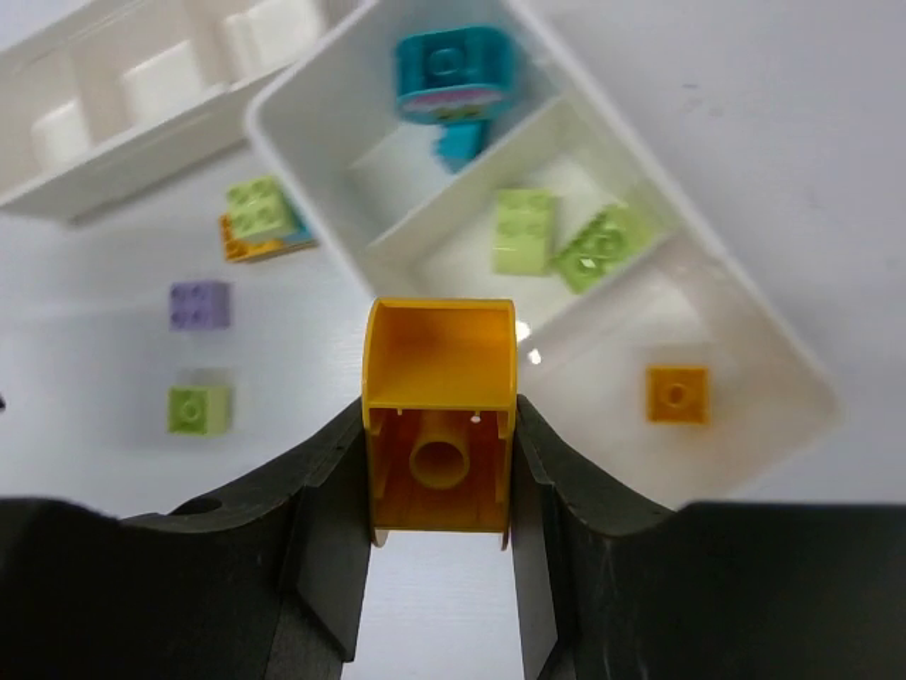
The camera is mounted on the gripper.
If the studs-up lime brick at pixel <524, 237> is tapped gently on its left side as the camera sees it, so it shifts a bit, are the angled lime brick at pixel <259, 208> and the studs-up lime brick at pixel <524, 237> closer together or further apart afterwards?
Further apart
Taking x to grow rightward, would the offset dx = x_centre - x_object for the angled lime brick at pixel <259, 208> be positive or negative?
Positive
